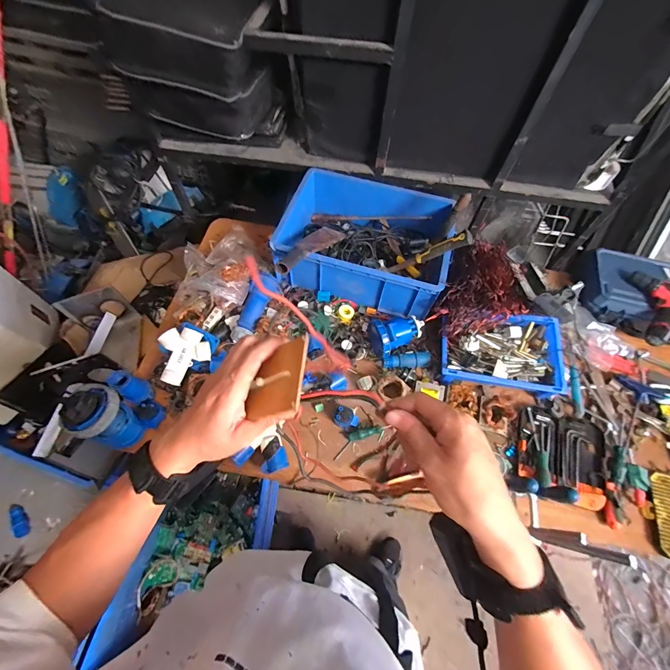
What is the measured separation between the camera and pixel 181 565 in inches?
46.68

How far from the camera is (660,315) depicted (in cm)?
94.2

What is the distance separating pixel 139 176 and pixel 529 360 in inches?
66.79

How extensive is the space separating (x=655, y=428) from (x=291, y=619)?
1072 mm

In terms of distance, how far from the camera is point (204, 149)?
1080 millimetres

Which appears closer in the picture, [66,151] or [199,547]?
[199,547]

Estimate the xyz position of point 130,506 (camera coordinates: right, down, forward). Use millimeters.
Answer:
(-189, 159, 306)

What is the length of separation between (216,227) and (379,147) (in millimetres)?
608

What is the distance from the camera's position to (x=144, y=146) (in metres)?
1.44

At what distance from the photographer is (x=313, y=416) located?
869 mm

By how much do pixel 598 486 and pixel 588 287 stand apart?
573 mm

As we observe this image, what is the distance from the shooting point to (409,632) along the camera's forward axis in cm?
51.8

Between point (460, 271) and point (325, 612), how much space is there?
786 mm

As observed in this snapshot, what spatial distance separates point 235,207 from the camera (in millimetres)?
1443

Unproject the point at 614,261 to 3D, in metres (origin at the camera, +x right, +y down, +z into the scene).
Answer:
(0.868, -0.229, 1.029)

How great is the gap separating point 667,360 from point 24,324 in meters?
2.05

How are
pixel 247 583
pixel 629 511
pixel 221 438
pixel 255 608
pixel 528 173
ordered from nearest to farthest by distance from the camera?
pixel 221 438 < pixel 255 608 < pixel 247 583 < pixel 629 511 < pixel 528 173

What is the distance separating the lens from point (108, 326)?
1.23 metres

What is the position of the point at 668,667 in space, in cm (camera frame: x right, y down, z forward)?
(132.3, 131.9, 131.4)

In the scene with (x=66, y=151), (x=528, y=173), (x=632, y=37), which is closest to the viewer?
(x=632, y=37)

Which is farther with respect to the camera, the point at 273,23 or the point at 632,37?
the point at 273,23

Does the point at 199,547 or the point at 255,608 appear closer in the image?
the point at 255,608

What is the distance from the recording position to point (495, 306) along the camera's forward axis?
2.961ft
